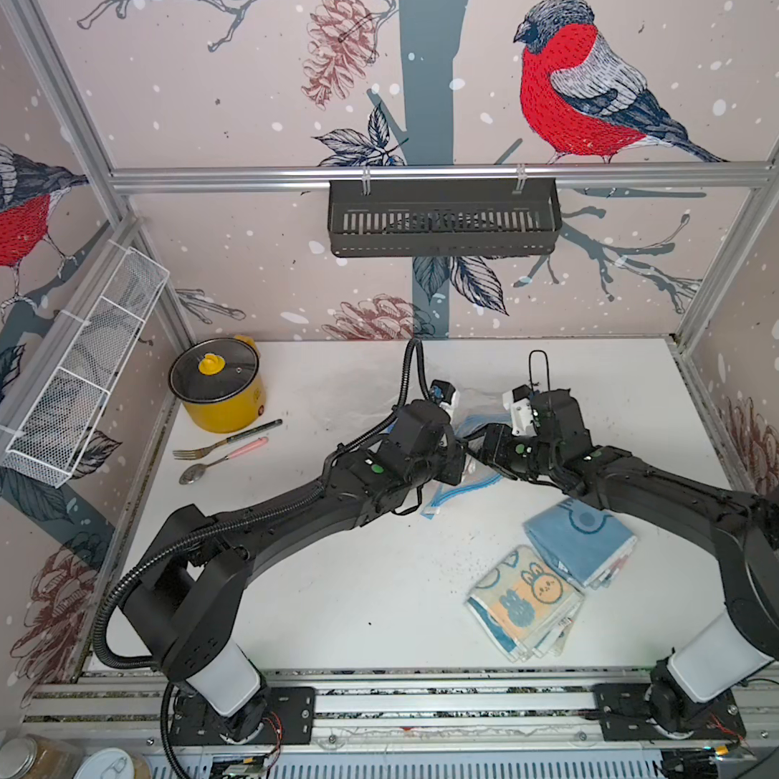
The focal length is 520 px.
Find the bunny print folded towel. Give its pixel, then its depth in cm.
(517, 582), 85.0 cm
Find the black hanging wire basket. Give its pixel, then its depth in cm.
(364, 222), 94.8 cm
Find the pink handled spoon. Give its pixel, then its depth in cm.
(196, 471), 101.5 cm
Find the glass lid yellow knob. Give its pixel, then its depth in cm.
(216, 369), 100.4 cm
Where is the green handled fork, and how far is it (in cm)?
(181, 455), 102.9 cm
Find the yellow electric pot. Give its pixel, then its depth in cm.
(218, 383), 100.0 cm
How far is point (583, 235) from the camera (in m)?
1.072
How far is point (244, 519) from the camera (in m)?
0.481
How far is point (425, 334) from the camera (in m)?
1.265
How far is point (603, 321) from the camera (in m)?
1.233
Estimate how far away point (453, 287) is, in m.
1.176
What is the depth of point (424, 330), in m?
1.262
